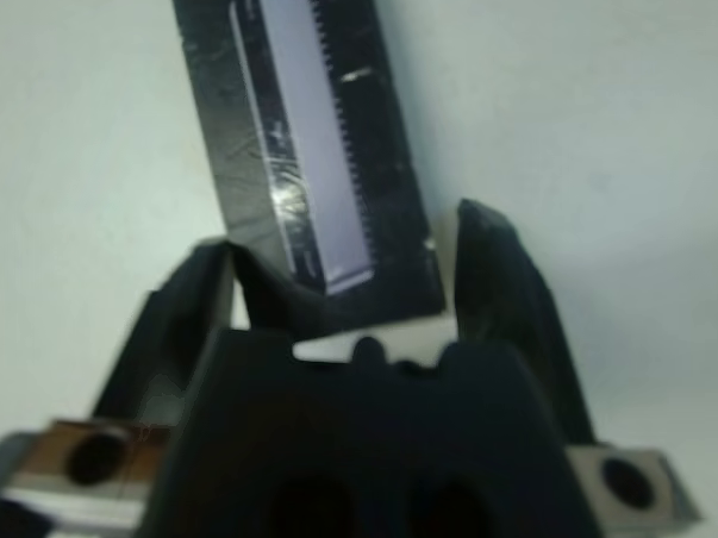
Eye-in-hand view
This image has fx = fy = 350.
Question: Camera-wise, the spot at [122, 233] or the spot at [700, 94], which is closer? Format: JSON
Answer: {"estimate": "spot at [700, 94]"}

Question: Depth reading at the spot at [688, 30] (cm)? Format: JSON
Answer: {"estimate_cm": 9.7}

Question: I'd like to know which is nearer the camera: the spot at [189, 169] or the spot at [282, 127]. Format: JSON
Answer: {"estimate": "spot at [282, 127]"}

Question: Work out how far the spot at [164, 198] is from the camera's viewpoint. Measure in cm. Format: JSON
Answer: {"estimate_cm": 11.8}

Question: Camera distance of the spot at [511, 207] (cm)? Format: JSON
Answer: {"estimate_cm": 10.5}

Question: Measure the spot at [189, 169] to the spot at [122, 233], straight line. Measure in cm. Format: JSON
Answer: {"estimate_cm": 3.5}

